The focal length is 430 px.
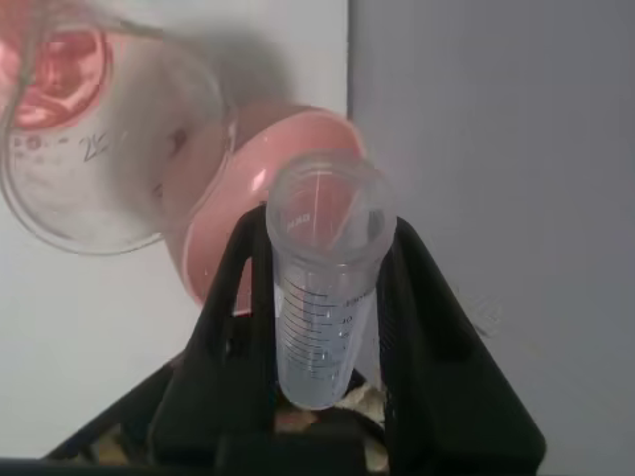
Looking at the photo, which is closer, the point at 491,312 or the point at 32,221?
the point at 32,221

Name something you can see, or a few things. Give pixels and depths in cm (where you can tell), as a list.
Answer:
- clear graduated test tube (322, 298)
- container (93, 146): 23.1 cm
- pink bowl (262, 172)

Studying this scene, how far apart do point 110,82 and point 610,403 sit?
1.398ft

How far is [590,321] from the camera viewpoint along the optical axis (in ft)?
1.06

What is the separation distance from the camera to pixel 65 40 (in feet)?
0.63

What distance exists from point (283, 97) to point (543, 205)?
19.5cm

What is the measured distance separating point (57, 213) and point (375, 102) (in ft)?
0.82

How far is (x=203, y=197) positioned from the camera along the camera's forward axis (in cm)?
20.9

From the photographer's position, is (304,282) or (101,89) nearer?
(304,282)

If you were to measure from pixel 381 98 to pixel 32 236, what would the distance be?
0.27 meters

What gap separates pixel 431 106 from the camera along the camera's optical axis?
31.8cm

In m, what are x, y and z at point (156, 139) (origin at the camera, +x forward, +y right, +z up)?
(0.258, -0.099, 0.061)

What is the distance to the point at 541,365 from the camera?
0.39m

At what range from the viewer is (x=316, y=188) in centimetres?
11.8

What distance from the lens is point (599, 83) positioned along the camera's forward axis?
0.23 meters

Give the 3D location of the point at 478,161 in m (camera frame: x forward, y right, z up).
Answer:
(0.316, 0.114, 0.054)

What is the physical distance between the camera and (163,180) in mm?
278

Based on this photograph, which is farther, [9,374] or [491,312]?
[491,312]
